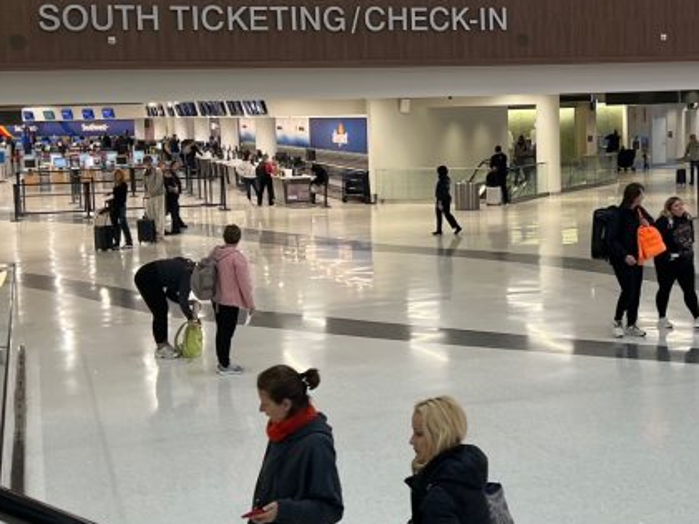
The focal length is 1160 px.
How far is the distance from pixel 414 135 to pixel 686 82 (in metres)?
14.0

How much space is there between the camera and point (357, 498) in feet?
22.8

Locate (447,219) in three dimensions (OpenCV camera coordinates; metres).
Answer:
(1.97, -0.85, 22.92)

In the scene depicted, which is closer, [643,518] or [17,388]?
[643,518]

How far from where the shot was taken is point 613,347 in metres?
10.8

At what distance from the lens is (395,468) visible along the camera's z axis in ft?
24.7

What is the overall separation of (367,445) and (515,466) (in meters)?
1.14

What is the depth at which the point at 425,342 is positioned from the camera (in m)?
11.5

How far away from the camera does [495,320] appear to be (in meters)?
12.5

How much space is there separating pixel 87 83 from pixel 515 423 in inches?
340

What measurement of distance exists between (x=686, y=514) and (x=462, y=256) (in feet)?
39.6

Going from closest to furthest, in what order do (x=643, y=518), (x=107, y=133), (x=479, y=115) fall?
1. (x=643, y=518)
2. (x=479, y=115)
3. (x=107, y=133)

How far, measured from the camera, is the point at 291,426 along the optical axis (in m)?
4.47

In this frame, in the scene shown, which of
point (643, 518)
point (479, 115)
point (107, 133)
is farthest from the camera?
point (107, 133)

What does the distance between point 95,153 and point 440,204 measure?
76.4 feet

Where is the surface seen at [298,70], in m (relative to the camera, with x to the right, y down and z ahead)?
(-0.66, -2.54, 15.32)

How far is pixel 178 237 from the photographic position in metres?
22.6

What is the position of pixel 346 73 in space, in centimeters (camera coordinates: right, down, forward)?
(-3, -254, 1554)

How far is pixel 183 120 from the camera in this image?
175 feet

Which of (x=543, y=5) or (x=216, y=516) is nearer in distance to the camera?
(x=216, y=516)

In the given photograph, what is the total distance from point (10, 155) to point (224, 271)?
120 ft

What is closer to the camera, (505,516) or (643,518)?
(505,516)

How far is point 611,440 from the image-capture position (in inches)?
308
